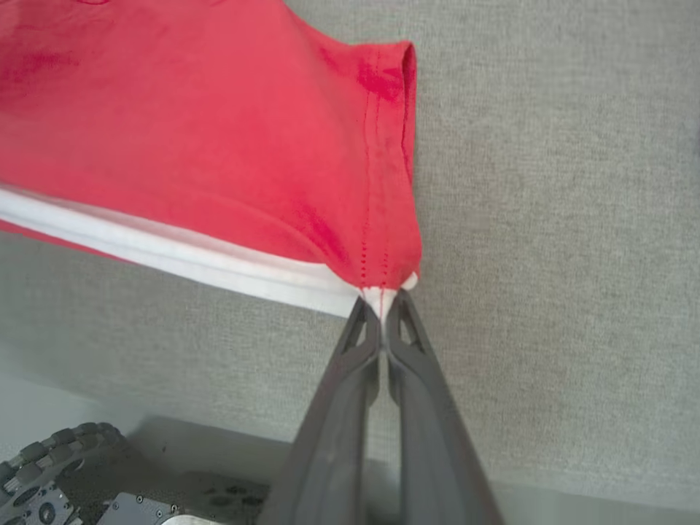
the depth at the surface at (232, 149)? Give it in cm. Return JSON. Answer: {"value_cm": 18.8}
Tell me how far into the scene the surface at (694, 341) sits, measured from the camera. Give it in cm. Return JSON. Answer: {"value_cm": 13.7}
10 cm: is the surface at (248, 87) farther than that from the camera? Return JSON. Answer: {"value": true}
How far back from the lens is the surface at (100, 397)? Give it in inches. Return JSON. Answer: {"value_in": 8.6}
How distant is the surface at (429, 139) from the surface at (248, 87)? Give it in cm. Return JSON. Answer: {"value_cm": 9.4}
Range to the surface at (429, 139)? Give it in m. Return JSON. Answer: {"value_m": 0.178}
